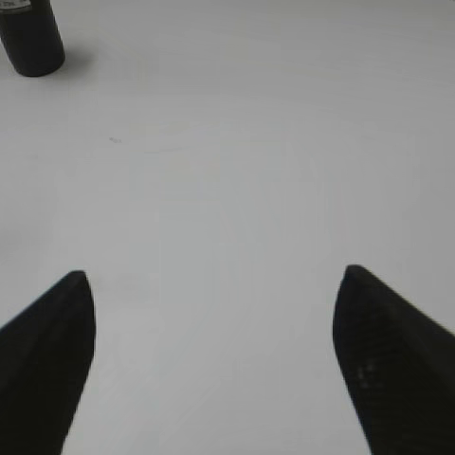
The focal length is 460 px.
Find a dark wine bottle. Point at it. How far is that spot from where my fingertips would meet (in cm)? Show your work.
Where the fingertips would meet: at (217, 307), depth ~ 12.1 cm
Dark wine bottle: at (26, 32), depth ~ 46.6 cm
Ahead = object depth - fingertip depth = 46.6 - 12.1 = 34.5 cm
Right of the fingertips ~ -19.3 cm
Down from the fingertips ~ -20.2 cm
Total distance = sqrt(ahead**2 + right**2 + down**2) = sqrt(34.5**2 + (-19.3)**2 + (-20.2)**2) = 44.4 cm
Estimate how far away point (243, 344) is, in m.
0.322
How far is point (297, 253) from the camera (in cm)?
36.6
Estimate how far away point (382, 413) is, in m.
0.097
